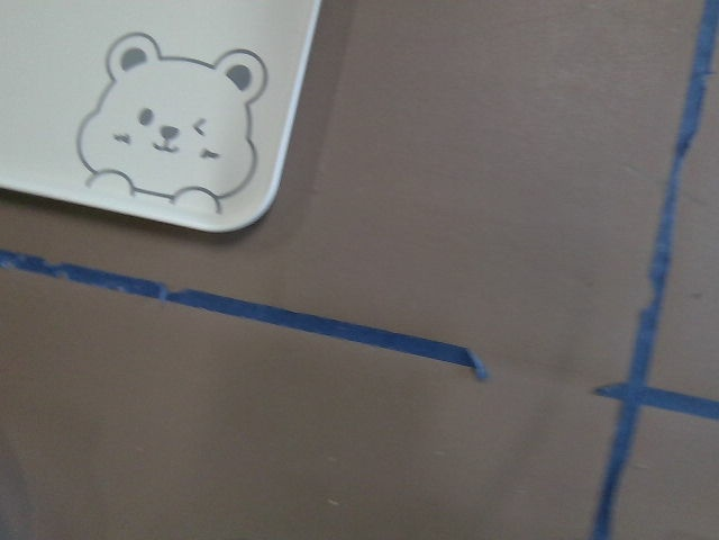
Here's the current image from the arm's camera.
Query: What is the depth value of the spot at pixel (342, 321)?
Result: 0.297 meters.
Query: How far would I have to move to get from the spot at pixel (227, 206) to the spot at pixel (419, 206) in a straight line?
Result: 0.112 meters.
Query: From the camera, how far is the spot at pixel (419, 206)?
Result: 0.297 meters.
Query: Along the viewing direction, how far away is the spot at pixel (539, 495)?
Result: 0.280 meters.
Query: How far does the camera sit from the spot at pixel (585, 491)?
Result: 0.278 meters.
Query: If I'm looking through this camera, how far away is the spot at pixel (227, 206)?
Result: 0.304 meters.
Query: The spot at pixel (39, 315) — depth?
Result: 0.316 meters.
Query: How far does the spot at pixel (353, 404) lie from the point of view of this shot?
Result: 0.293 meters.
